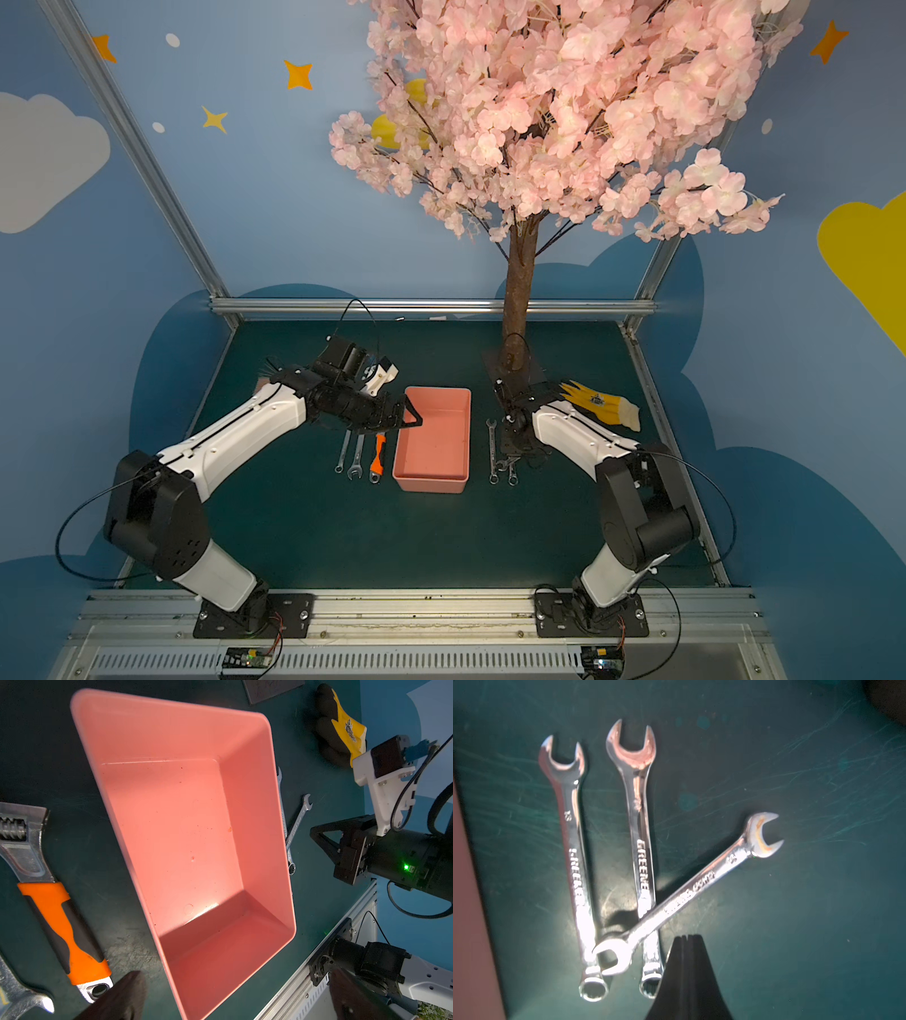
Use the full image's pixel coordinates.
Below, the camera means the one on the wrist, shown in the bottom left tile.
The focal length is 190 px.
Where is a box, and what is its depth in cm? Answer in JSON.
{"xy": [176, 827], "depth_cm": 21.9}
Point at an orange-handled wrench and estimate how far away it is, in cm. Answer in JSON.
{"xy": [61, 927], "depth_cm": 15.8}
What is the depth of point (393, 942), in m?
0.65
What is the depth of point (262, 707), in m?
0.28
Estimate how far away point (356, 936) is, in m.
0.58
